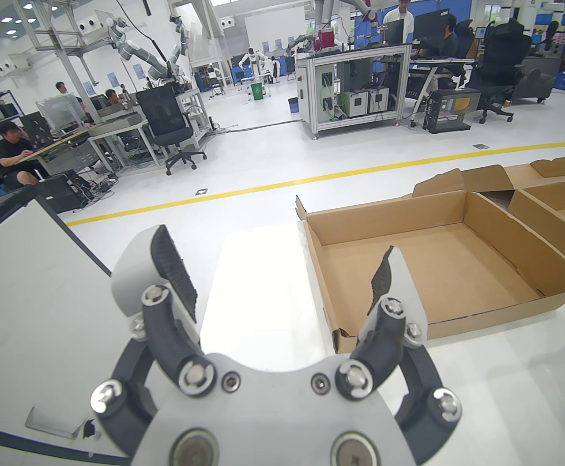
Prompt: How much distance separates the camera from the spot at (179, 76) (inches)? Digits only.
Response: 128.8

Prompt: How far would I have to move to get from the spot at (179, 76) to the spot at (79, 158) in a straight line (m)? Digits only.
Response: 2.048

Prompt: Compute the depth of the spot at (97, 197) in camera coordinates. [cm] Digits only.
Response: 279.6

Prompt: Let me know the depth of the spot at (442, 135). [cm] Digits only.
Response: 244.8

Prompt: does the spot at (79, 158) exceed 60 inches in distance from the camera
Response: yes

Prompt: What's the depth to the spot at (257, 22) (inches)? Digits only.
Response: 204.8

